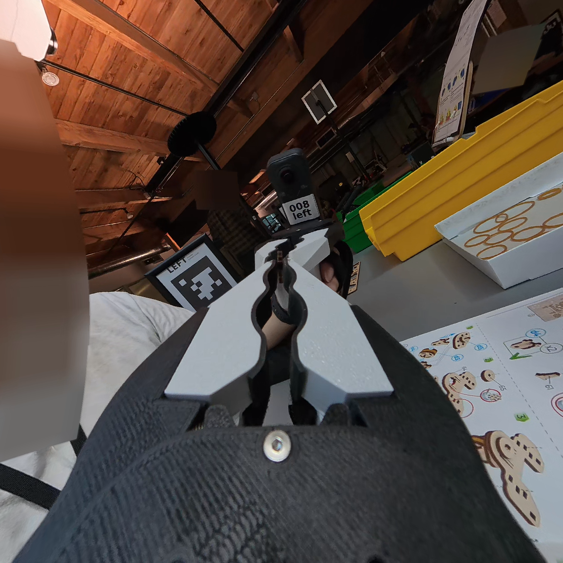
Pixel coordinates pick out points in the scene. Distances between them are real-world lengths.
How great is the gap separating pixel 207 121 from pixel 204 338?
2090mm

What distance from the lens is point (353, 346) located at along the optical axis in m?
0.078

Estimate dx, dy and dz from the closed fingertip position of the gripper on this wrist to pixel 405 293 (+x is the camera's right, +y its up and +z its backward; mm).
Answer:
(172, -30, -172)

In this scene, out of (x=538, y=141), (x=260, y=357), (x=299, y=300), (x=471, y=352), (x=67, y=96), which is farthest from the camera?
(x=67, y=96)

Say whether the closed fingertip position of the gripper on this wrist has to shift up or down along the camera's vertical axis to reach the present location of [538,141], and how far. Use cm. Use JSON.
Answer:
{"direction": "up", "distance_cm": 17.8}

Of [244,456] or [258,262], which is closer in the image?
[244,456]

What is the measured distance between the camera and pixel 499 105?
116.05 inches

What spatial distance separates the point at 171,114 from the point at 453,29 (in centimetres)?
529.7

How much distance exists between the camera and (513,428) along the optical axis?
0.120 metres

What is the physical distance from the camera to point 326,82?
13.785ft

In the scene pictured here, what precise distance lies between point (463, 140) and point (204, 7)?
142.63 inches

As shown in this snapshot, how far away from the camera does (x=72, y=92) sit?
2503mm

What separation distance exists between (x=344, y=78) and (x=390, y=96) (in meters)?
1.527

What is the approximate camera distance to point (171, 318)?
45.6 centimetres

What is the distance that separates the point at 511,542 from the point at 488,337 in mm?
184

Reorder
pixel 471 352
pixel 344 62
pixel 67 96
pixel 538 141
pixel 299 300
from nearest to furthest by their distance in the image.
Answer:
pixel 299 300, pixel 471 352, pixel 538 141, pixel 67 96, pixel 344 62

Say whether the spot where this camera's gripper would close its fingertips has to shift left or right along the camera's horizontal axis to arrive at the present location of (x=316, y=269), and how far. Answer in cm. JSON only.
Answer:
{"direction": "right", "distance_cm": 3.2}

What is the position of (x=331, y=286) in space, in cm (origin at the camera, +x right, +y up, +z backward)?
(5.2, -0.5, -24.5)

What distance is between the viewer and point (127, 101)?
3013mm

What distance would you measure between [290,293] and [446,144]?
118.4 centimetres

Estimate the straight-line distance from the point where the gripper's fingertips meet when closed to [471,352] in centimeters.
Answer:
16.1

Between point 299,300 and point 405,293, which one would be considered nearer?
point 299,300

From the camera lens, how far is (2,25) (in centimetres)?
118.3

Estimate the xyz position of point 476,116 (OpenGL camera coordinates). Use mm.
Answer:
(2545, 2155, -3081)

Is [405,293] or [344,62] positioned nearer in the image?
[405,293]

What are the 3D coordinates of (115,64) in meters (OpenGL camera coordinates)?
(-1.795, 2.340, -2.552)

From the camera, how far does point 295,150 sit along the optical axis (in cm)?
25.3
